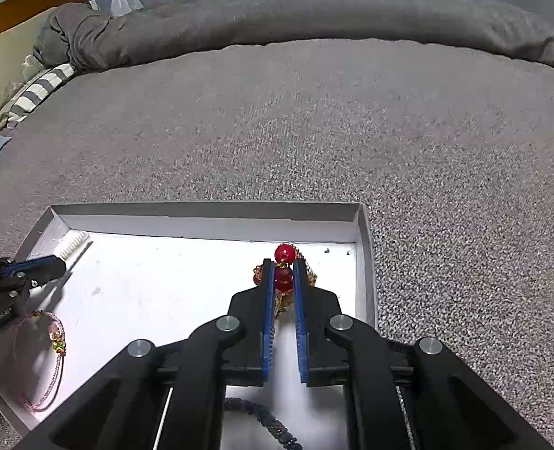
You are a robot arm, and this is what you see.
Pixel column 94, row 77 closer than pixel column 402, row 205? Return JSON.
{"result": false}

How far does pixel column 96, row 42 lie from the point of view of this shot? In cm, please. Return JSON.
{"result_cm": 63.8}

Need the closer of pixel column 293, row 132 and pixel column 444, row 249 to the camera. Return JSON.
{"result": "pixel column 444, row 249"}

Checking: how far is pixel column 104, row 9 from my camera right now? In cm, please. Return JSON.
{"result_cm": 121.3}

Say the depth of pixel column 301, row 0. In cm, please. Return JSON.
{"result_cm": 48.5}

